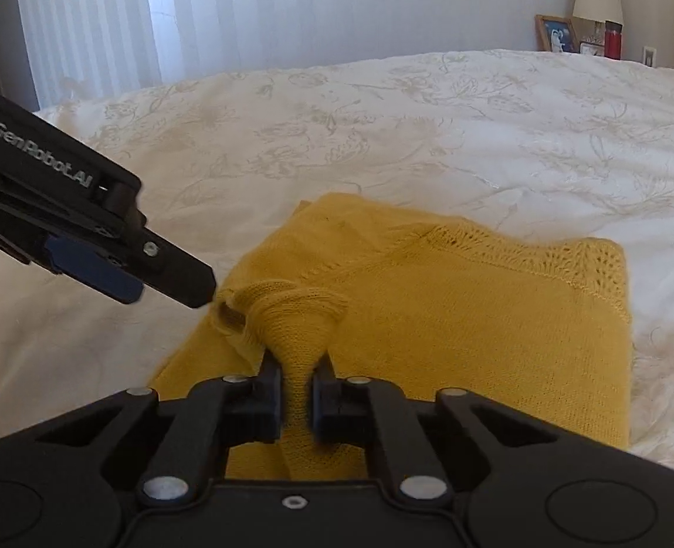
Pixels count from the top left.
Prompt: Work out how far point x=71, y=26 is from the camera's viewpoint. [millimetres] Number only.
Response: 1259

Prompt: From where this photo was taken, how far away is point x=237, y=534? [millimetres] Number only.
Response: 48

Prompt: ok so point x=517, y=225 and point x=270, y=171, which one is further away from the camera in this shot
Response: point x=270, y=171

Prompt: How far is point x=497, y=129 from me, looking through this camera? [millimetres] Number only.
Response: 429

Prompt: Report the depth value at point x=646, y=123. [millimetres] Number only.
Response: 450

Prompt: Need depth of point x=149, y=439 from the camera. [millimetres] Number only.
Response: 76

